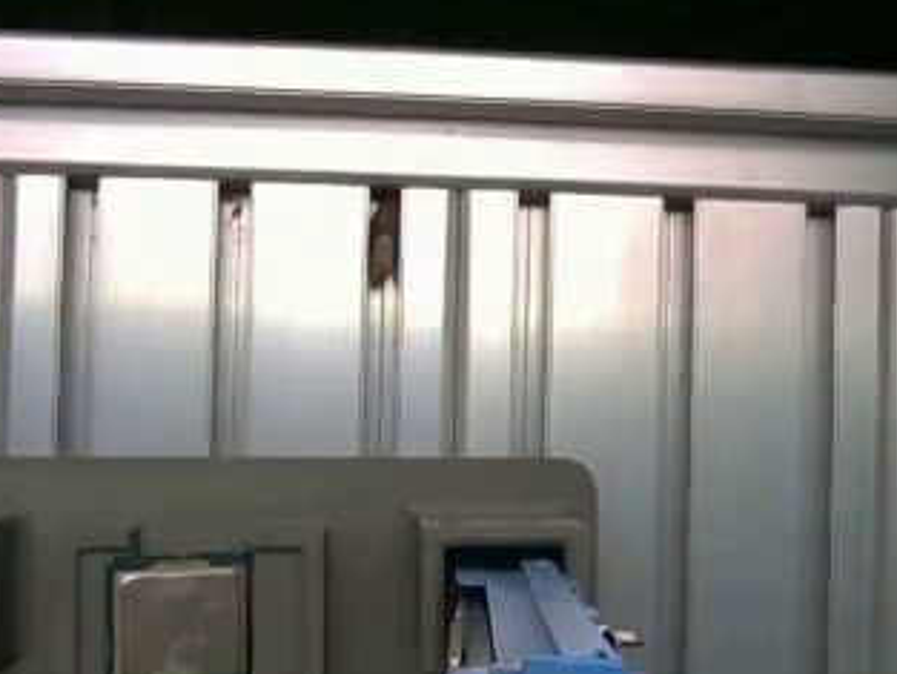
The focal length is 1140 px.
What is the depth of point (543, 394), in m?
0.309
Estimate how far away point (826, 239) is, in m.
0.317
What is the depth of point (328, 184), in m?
0.304
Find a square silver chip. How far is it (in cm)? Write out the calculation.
Location: (181, 609)
Opposite edges: (113, 630), (245, 630)
Apparent size = 245 - 113 = 132 px
Actual size ≈ 3.2 cm
Distance from the camera = focal length * actual size / apparent size = 1140 * 3.2 / 132 = 27.6 cm
